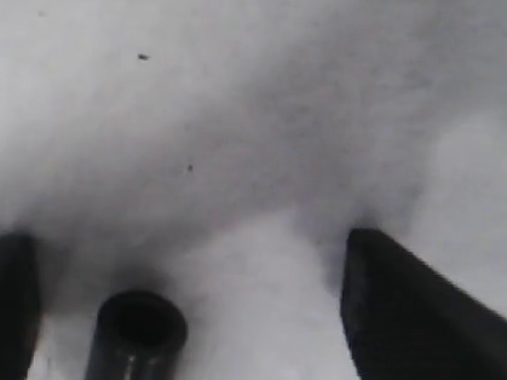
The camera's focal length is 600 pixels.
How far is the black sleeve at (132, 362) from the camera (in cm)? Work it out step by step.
Actual size ≈ 1.7 cm
Edges: (90, 353), (174, 372)
Apparent size = √((174 − 90)² + (372 − 353)²) = 86 px
Distance = focal length × actual size / apparent size = 600 × 1.7 / 86 = 11.9 cm
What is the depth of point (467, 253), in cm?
13.8
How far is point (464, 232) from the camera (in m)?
0.14
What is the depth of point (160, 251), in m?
0.13
